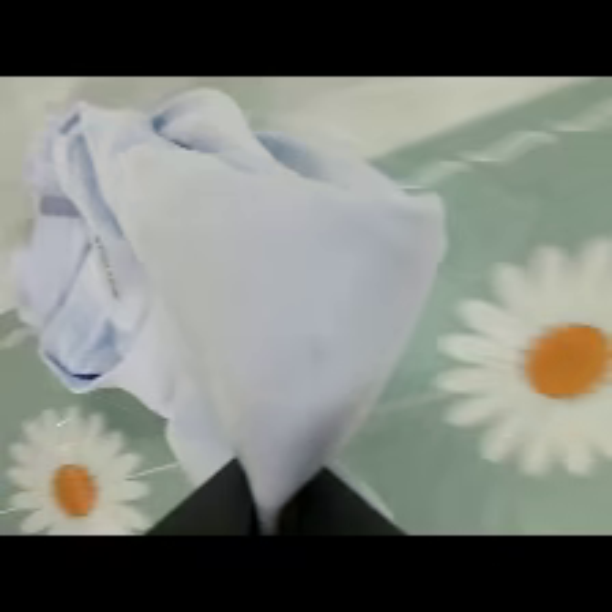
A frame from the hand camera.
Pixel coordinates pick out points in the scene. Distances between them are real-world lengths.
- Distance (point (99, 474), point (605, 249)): 0.322 metres
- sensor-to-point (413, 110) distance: 0.299 metres
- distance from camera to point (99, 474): 0.417 metres
